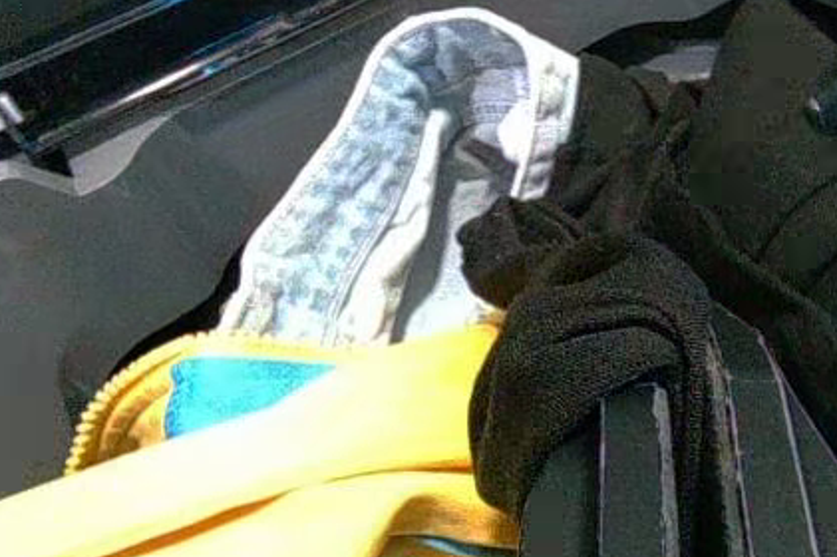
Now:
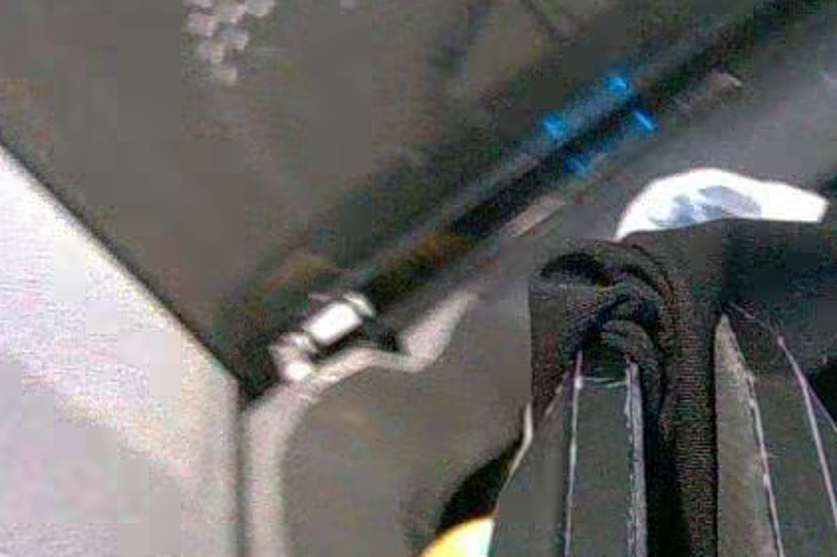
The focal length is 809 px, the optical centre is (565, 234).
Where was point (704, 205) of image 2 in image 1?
[454, 38]
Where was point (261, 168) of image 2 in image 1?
out of view
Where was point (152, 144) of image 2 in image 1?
out of view
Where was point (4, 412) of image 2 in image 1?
out of view
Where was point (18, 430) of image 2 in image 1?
out of view
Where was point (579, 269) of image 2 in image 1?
on the gripper
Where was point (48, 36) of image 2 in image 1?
out of view
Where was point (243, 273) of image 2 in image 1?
out of view
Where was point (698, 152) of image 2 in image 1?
out of view
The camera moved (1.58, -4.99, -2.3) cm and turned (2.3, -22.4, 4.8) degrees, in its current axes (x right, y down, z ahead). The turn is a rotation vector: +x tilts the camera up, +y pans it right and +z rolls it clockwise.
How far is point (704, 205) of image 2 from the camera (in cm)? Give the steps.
In image 1: (454, 38)
Lens distortion: small
Without the rotation = (454, 38) rotated by (-2.3, 22.4, -4.8) degrees = (760, 65)
Parallax in y = 65 - 205 = -140 px
Pixels from centre = 65 - 234 = -169 px
Depth = (focal length × move down - pixels from centre × move ahead) / parallax = (809 × (-4.99) - (-169) × (-2.3)) / (-140) = (-4036.91 - 388.7) / (-140) = -4425.61 / (-140) = 31.6 cm
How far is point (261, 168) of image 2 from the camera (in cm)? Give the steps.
In image 1: out of view, so can't triangulate
Depth by eye ≈ 32.1 cm
